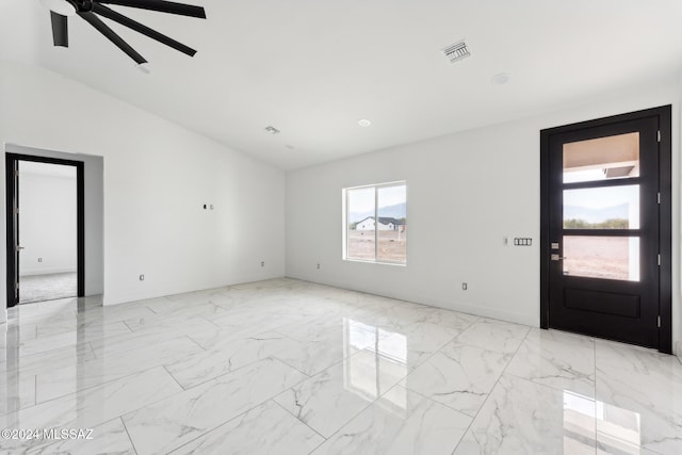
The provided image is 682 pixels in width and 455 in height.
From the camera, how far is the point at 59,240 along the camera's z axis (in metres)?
7.75

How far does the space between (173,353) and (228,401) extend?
4.00 ft

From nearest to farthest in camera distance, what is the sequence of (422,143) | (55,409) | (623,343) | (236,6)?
(55,409), (236,6), (623,343), (422,143)

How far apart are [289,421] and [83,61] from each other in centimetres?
523

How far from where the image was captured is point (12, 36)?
3414 mm

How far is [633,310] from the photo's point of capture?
10.1 ft

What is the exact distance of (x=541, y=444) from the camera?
1686 mm

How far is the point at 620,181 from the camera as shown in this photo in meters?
3.16

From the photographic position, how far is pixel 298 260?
704cm

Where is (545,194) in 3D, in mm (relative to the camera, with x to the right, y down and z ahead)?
(2672, -433, 3582)

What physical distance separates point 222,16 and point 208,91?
1.59m

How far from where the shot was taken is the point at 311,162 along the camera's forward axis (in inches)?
254

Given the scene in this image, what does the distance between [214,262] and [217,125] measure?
2882 mm

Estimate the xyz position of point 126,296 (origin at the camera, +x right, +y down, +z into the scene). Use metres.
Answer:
(-3.79, 1.22, 4.82)

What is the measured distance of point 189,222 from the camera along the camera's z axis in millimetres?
5633

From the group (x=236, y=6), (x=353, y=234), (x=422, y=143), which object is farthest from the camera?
(x=353, y=234)

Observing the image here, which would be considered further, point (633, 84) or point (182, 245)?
point (182, 245)

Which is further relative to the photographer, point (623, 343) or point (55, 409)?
point (623, 343)

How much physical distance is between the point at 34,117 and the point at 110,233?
76.9 inches

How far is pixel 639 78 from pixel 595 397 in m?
3.18

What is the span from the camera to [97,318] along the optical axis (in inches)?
158

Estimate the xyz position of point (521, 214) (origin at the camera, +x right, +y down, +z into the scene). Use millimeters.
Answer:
(2476, -175, 3750)

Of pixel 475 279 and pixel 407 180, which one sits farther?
pixel 407 180
